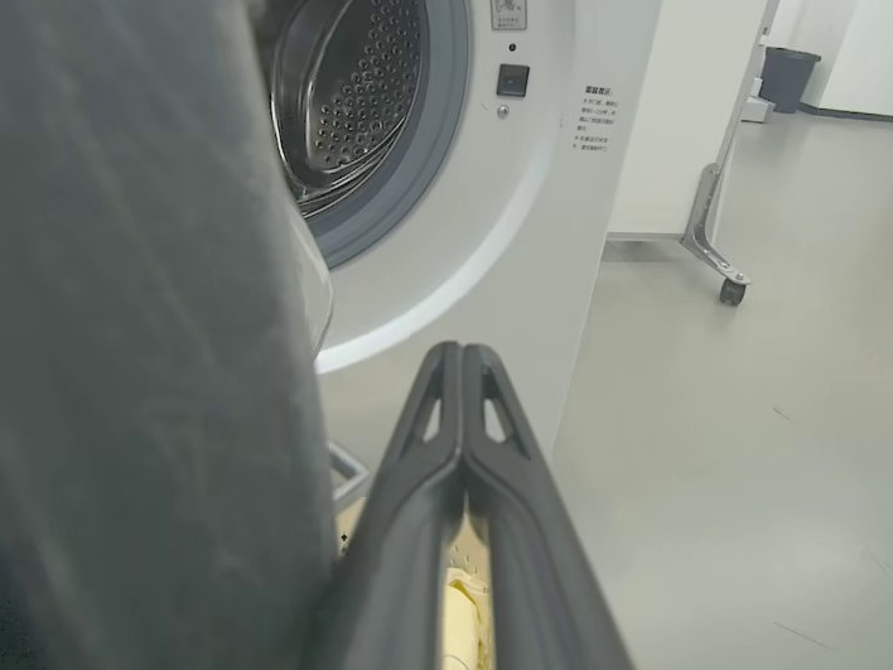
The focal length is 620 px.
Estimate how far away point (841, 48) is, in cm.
297.2
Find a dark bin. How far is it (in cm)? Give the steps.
Position in the image: (788, 66)
Opposite edges: (780, 111), (794, 51)
Size in the image = √((794 − 780)² + (111 − 51)²) = 62 px
True size ≈ 28.9 cm
Depth = focal length × true size ÷ size in the image = 620 × 28.9 ÷ 62 = 289.0 cm
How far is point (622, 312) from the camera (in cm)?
114.7
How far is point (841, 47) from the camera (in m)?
2.97
